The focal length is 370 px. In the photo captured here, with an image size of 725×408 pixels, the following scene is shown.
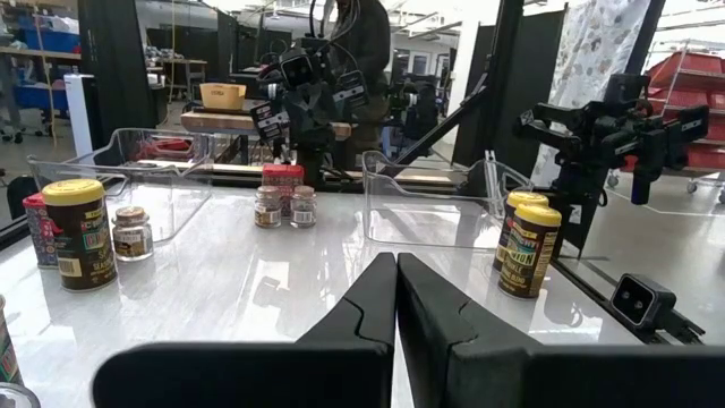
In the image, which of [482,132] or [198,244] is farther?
[482,132]

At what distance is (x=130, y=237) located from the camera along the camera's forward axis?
0.437 meters

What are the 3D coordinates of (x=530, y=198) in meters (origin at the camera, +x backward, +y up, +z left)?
(-0.456, 0.010, -0.207)

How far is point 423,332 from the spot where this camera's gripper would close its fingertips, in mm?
37

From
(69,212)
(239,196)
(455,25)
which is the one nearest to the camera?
(69,212)

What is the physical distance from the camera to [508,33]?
0.710 m

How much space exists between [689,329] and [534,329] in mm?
168

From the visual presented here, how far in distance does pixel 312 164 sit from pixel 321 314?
41.3 cm

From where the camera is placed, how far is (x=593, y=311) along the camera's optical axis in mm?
429

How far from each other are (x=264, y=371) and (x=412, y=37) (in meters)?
4.005

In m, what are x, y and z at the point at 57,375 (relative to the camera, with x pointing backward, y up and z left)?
(-0.276, -0.128, 0.234)

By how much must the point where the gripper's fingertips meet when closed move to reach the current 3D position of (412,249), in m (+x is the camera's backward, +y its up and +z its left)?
(-0.421, -0.042, -0.059)

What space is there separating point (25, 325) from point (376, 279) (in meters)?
0.395

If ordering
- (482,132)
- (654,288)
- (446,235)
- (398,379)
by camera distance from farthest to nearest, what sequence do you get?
(482,132), (446,235), (654,288), (398,379)

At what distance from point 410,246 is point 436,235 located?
0.066m

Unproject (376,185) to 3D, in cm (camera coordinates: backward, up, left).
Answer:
(-65.4, 3.9, -2.1)

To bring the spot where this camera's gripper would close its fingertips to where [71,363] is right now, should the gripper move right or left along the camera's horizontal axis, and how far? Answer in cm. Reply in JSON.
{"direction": "left", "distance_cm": 24.3}

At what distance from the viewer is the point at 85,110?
1.971 meters

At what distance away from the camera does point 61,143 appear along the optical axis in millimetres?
3281

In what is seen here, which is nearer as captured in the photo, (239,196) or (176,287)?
(176,287)

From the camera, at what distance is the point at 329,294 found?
408 mm

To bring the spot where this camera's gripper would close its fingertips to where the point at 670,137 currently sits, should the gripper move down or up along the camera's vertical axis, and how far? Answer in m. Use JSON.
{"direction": "up", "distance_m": 0.131}

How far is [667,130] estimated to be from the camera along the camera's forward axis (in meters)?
0.581

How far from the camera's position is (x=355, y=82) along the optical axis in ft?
1.837

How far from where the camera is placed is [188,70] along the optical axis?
3.183 m

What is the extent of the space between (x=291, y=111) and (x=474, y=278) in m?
0.349

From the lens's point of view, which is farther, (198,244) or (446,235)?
(446,235)
